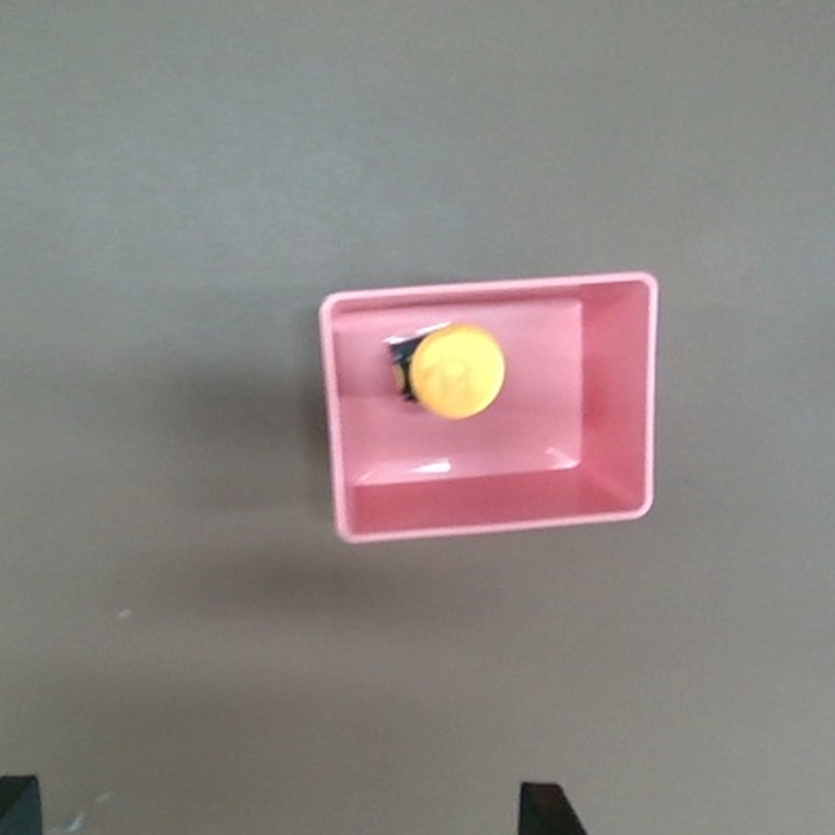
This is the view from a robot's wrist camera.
[request] If an object sitting exactly at the photo's centre swapped places with the pink plastic tray near [557, 452], which way would the pink plastic tray near [557, 452] move, right or left?
[reply] Left.
[request] If the camera pans left, will the pink plastic tray near [557, 452] drift toward the middle of the frame?
[reply] No.
